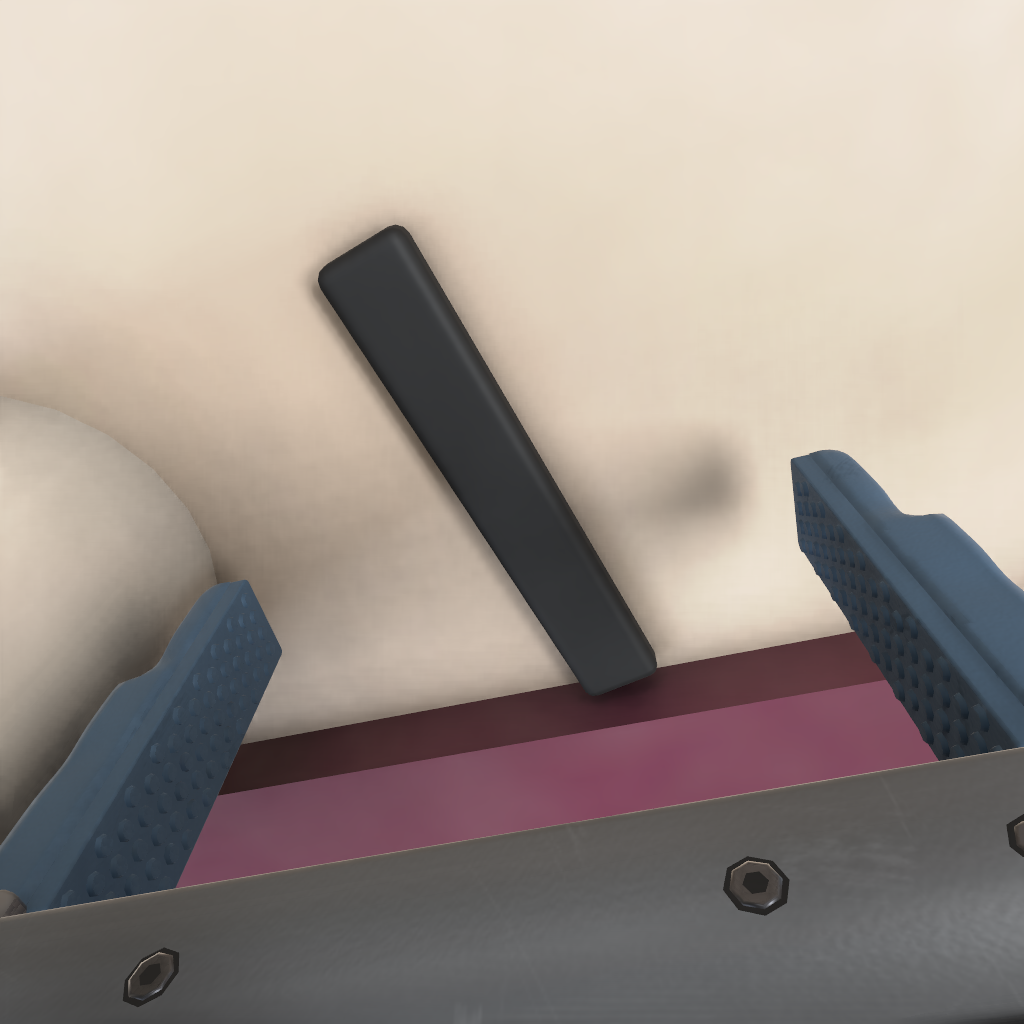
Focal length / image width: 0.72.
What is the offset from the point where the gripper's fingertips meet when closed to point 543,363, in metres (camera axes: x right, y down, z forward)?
(0.005, -0.041, 0.003)

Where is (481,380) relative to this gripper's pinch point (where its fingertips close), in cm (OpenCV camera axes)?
(-0.7, -3.6, -0.3)

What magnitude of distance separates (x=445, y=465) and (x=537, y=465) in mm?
20

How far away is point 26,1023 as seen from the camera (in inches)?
2.46

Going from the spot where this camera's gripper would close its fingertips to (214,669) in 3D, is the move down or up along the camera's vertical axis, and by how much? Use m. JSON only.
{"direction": "down", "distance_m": 0.018}

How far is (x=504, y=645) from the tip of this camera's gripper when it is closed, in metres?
0.046

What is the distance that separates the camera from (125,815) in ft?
0.352

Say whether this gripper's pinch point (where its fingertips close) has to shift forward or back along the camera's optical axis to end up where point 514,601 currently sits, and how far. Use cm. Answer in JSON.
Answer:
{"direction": "forward", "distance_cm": 3.3}

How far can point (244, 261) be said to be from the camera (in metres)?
0.149

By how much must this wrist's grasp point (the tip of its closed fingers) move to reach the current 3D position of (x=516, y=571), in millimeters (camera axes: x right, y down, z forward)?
(0, 3, 18)

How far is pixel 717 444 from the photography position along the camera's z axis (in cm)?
16.5

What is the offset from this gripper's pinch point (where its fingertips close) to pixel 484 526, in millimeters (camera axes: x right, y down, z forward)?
(-7, -7, 12)

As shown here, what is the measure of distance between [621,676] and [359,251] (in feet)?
0.376

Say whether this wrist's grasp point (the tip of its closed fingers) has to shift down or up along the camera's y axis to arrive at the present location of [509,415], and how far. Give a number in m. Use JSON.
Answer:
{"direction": "up", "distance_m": 0.030}

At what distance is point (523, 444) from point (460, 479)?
16mm

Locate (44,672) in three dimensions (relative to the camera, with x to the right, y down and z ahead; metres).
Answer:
(-0.078, 0.027, 0.126)

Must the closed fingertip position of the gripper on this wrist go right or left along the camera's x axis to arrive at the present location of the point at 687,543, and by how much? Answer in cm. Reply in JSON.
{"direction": "right", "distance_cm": 4.0}

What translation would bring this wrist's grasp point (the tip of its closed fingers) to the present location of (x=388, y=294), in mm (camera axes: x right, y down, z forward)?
(-25, -51, -12)

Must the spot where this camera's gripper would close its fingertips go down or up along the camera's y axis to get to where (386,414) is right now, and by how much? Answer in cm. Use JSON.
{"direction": "up", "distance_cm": 3.1}

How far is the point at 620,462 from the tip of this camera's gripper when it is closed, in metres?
0.034
